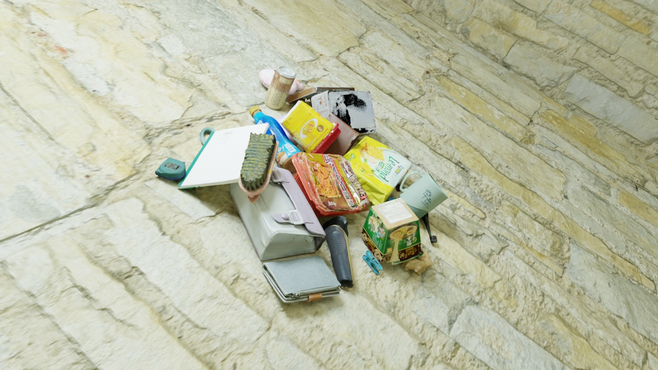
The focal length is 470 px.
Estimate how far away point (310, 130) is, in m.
1.12
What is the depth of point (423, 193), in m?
1.18
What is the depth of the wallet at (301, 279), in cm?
90.9
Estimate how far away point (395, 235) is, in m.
1.00
